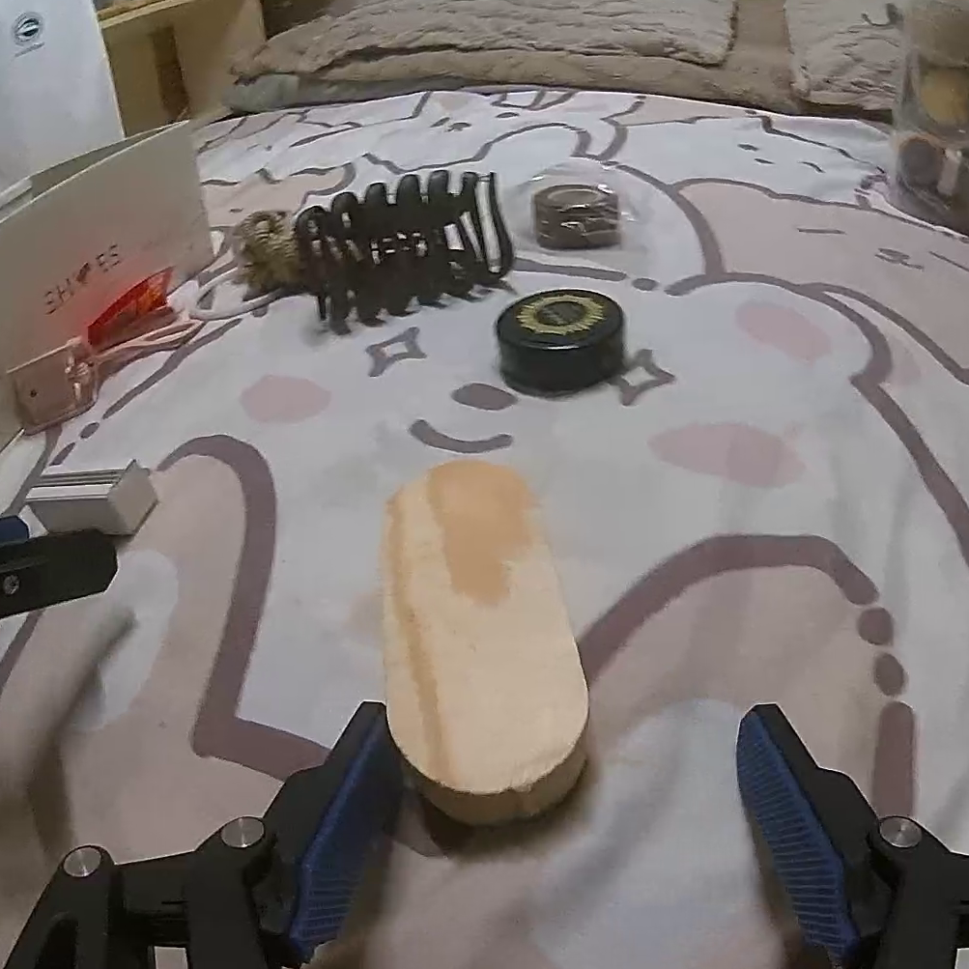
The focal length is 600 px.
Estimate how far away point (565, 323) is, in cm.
20.5
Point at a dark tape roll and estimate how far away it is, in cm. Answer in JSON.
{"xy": [575, 214], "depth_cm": 27.3}
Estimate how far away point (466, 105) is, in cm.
55.7
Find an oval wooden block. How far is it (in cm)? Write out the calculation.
Position in the image: (483, 672)
Endpoints: (384, 665), (568, 619)
Apparent span = sqrt((568 - 384)**2 + (665 - 619)**2) = 190 px
Physical span ~ 3.8 cm
Depth = focal length * physical span / apparent span = 600 * 3.8 / 190 = 12.0 cm
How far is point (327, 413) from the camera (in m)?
0.20
